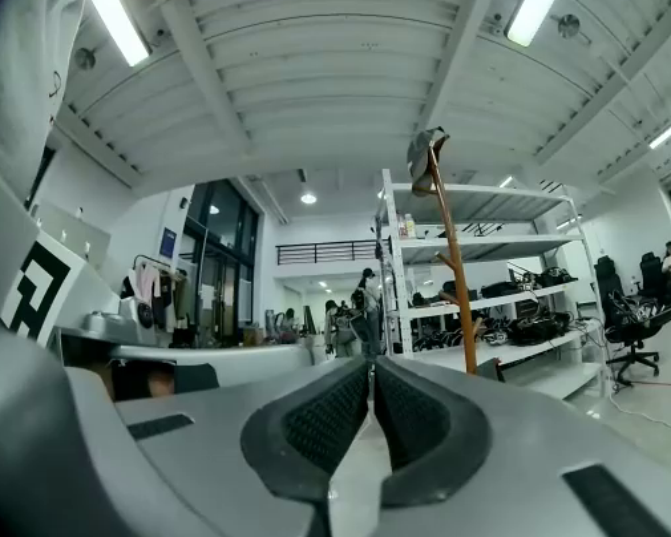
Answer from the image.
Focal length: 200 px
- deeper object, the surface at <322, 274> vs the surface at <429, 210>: The surface at <322, 274>
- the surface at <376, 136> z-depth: 192 centimeters
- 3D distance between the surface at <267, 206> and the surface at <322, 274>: 287 centimeters
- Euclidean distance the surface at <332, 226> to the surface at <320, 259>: 114 centimeters
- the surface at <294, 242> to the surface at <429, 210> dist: 525 centimeters
